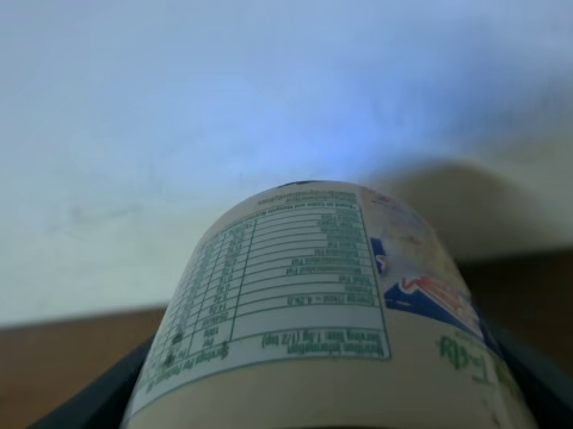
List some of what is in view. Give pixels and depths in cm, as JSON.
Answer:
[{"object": "cream round container", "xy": [319, 311], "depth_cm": 5.6}]

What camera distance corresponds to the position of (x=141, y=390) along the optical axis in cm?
6.5

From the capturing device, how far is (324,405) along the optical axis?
0.047 metres

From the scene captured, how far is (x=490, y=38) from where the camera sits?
0.152 m

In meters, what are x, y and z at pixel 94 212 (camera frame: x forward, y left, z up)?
(0.271, 0.129, 0.001)

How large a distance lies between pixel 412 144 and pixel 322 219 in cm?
14.1

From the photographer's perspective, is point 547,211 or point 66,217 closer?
point 547,211

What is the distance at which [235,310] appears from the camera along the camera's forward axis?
0.061 meters

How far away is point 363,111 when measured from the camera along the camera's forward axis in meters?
0.186

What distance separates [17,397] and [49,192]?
0.272 meters

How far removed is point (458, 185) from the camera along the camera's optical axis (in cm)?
22.0

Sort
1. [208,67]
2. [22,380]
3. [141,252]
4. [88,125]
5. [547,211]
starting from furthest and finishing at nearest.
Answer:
1. [22,380]
2. [141,252]
3. [547,211]
4. [88,125]
5. [208,67]

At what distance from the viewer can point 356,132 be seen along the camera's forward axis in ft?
0.645

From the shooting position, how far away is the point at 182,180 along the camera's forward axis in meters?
0.237

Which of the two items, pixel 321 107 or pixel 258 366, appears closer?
pixel 258 366

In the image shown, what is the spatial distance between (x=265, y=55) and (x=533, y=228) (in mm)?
206

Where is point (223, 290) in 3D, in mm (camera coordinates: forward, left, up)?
(66, 10, -13)

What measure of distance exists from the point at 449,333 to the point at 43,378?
461 mm
